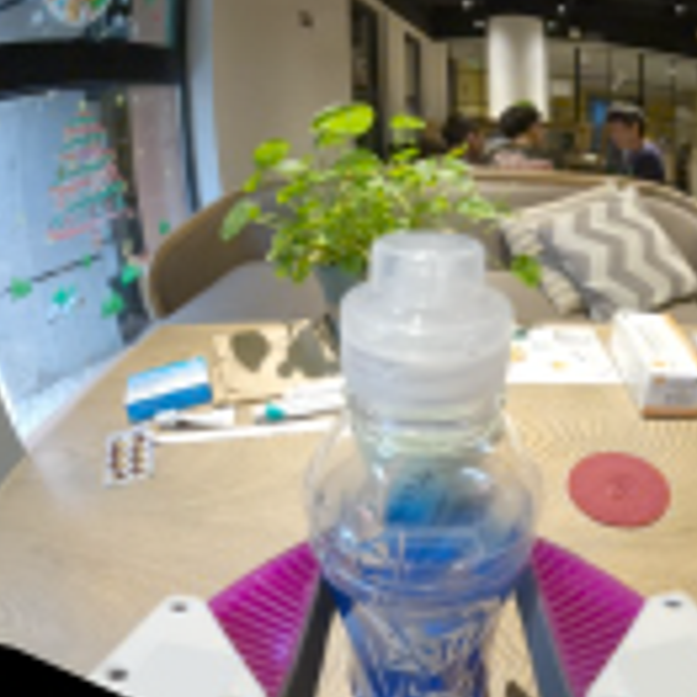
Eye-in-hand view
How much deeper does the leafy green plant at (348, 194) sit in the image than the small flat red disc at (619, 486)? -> About 18.1 centimetres further away.
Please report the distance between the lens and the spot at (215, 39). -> The camera is 163.3 centimetres from the spot at (215, 39).
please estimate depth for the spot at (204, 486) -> It's roughly 38.5 centimetres from the lens.
